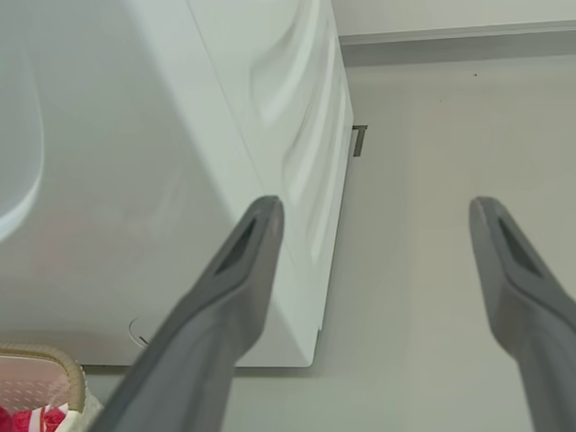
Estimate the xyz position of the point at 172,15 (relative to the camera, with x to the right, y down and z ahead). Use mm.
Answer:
(-58, -103, 243)

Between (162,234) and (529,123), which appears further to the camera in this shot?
(529,123)

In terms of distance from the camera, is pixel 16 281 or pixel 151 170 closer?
pixel 151 170

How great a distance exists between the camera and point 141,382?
68 mm

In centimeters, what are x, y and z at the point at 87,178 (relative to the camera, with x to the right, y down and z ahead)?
(-12.0, -2.4, 30.8)

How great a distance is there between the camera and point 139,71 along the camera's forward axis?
0.24 meters

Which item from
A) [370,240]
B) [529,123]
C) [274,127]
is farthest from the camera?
[529,123]

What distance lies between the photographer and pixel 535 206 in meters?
0.56

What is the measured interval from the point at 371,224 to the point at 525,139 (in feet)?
0.88

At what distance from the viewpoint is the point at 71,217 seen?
34.2 cm

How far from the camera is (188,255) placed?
0.36m

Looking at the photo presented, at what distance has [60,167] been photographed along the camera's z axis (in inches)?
11.93

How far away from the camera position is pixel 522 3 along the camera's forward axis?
0.70 metres

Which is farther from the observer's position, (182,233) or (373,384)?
(373,384)

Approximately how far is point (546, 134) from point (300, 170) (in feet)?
1.35

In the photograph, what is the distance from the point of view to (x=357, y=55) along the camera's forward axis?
88.9cm

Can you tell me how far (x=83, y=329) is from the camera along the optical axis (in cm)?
47.0

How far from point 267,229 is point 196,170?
0.20m

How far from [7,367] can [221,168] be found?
28.7 cm

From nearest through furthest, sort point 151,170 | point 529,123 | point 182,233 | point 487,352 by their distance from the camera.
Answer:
1. point 151,170
2. point 182,233
3. point 487,352
4. point 529,123

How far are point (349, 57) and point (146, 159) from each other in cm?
69.2

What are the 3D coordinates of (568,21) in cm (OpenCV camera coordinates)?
(46.5, -32.1, 70.2)

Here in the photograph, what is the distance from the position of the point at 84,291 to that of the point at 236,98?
21.3 centimetres
